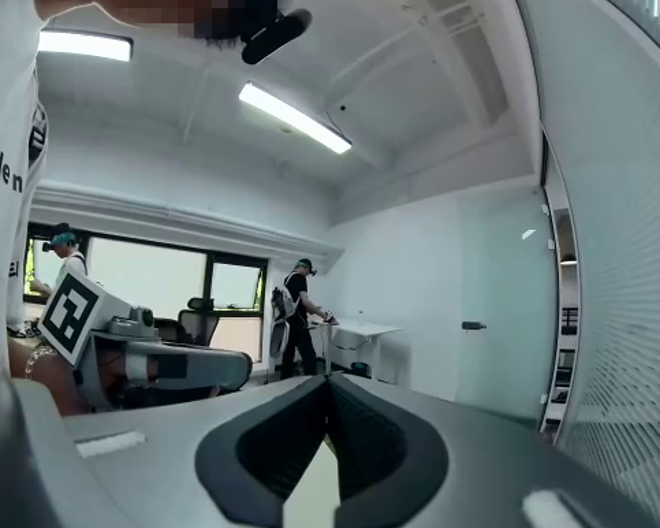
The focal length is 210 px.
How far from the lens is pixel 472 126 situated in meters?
2.038

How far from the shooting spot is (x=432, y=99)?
1880 mm

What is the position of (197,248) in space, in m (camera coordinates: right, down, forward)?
(-1.845, -0.235, 2.618)

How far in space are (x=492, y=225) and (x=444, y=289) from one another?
2.722 ft

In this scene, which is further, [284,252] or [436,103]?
[284,252]

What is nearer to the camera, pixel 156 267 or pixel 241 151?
pixel 156 267

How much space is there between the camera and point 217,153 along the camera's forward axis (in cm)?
247.5

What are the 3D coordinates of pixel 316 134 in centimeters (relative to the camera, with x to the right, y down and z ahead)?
(-13.3, -125.8, 185.3)

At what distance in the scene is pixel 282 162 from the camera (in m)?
3.108

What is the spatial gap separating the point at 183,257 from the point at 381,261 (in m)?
2.738

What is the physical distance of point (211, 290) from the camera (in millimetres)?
2735

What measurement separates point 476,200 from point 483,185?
256mm

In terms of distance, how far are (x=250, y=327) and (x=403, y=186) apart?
312.3 centimetres

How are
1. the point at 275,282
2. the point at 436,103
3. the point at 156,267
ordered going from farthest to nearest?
the point at 275,282, the point at 156,267, the point at 436,103

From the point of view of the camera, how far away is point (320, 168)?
128.80 inches

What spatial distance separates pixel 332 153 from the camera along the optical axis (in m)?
2.903

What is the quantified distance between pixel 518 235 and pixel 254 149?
3.410m

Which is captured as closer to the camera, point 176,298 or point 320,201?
point 176,298

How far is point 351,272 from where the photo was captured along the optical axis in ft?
10.545

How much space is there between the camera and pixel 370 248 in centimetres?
298.4

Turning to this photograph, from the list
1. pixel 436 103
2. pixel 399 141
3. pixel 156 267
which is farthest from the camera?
pixel 399 141

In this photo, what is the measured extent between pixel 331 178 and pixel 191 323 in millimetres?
3077

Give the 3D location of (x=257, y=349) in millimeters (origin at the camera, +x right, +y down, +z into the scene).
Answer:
(-1193, 1393, 3138)
